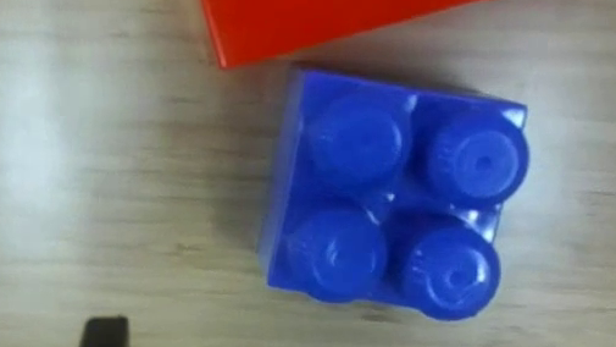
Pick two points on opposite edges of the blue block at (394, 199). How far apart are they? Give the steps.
Actual size ≈ 6.1 cm
Edge pixels: (379, 301), (411, 89)
Size in the image = sqrt((411 - 379)^2 + (301 - 89)^2) = 214 px
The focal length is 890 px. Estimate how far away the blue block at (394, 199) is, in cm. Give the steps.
Distance from the camera = focal length * actual size / size in the image = 890 * 6.1 / 214 = 25.4 cm
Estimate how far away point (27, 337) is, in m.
0.308
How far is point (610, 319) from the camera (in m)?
0.307
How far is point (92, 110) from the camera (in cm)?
28.8
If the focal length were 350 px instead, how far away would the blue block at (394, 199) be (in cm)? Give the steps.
Distance from the camera = focal length * actual size / size in the image = 350 * 6.1 / 214 = 10.0 cm
